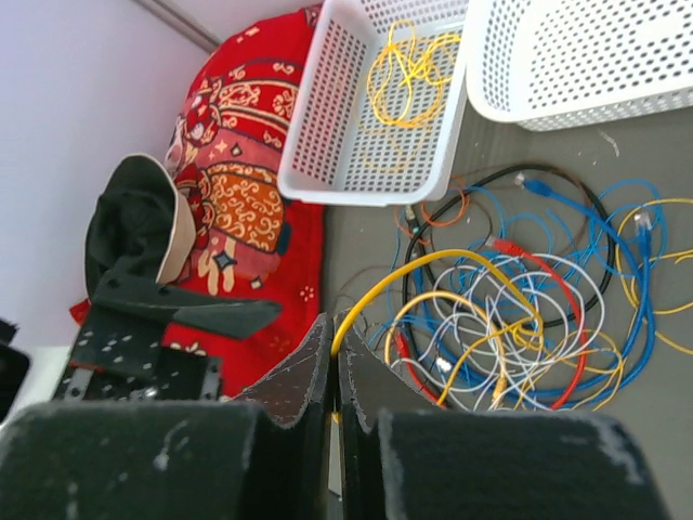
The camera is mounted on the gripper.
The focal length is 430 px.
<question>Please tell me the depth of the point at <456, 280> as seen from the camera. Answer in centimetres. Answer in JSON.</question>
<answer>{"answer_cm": 54.8}</answer>
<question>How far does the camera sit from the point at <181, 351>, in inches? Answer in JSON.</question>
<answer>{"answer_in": 12.0}</answer>
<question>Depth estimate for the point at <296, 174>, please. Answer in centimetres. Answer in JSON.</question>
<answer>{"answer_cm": 63.9}</answer>
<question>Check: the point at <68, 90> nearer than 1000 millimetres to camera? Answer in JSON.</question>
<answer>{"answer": true}</answer>
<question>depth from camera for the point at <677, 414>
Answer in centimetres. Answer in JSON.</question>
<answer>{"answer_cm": 39.4}</answer>
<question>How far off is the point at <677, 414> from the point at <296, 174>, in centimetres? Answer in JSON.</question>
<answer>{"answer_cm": 53.4}</answer>
